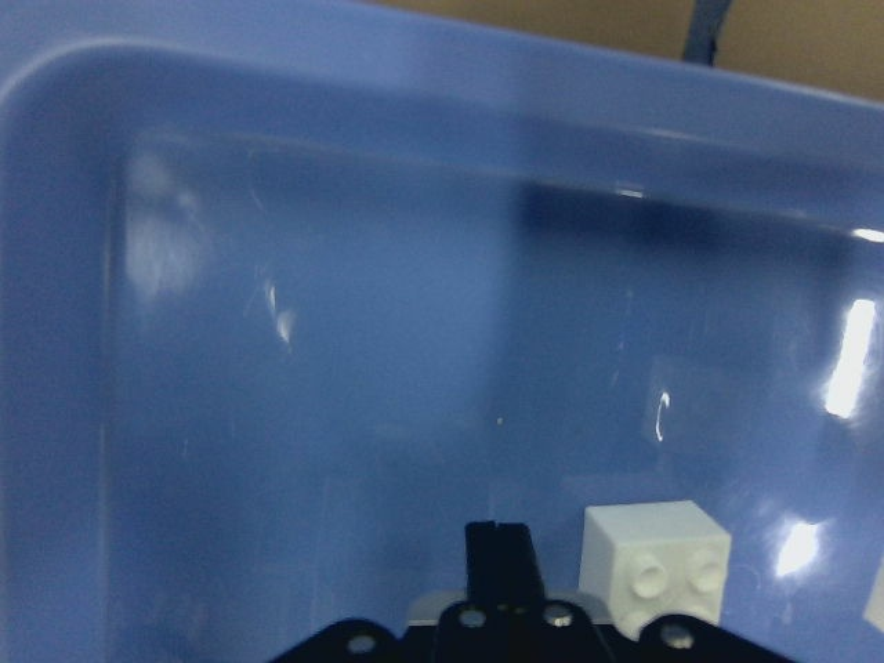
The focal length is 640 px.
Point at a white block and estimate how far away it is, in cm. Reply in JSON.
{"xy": [655, 558], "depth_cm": 15.9}
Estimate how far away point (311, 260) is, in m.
0.147
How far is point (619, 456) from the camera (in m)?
0.173
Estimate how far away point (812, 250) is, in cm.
17.0
